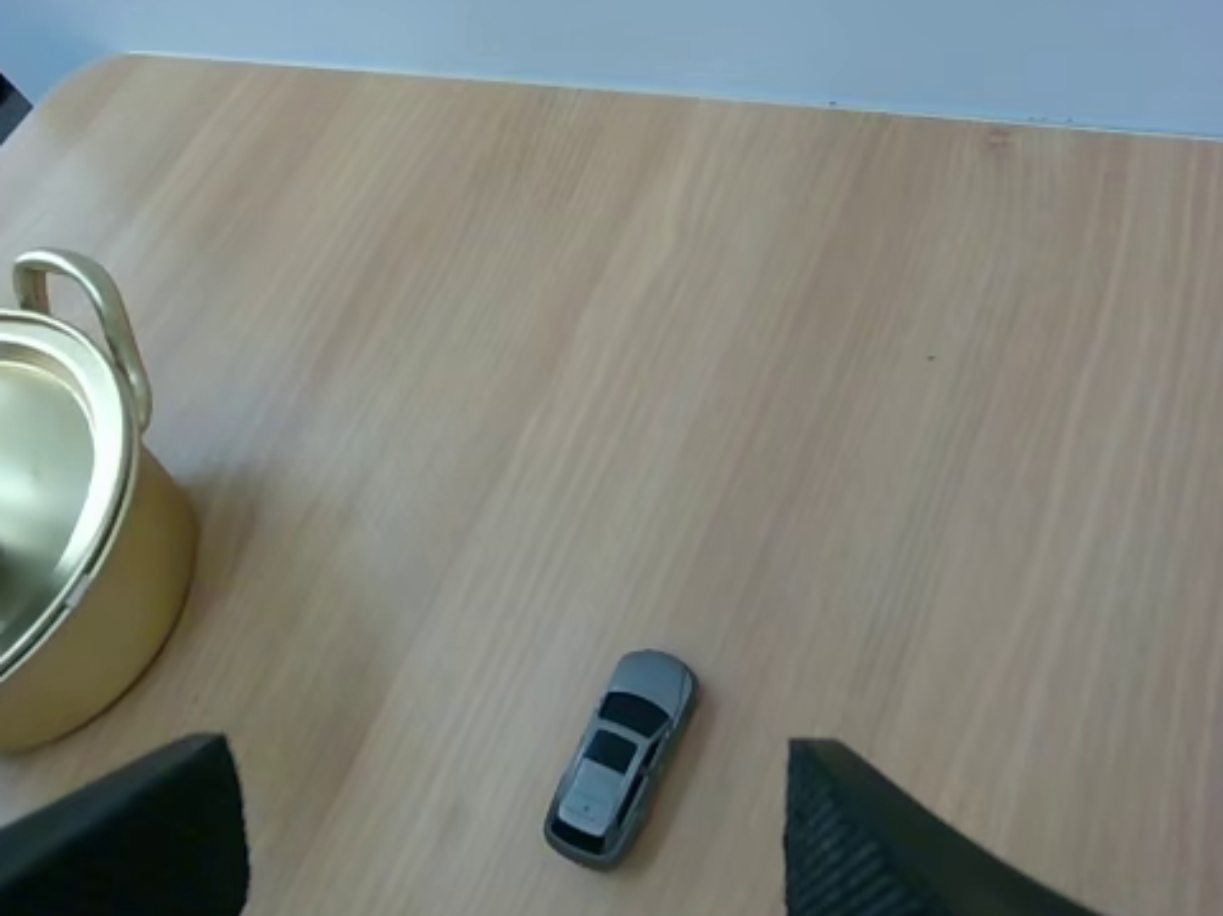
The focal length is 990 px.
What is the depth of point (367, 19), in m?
0.492
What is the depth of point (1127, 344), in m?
0.336
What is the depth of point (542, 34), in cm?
45.5
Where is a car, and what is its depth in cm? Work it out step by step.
Position in the image: (603, 797)
Endpoints: (575, 861), (667, 654)
Size in pixels = √((667 − 575)² + (861 − 654)²) = 227 px
True size ≈ 6.7 cm
Distance from the camera = focal length × true size ÷ size in pixels = 990 × 6.7 ÷ 227 = 29.2 cm
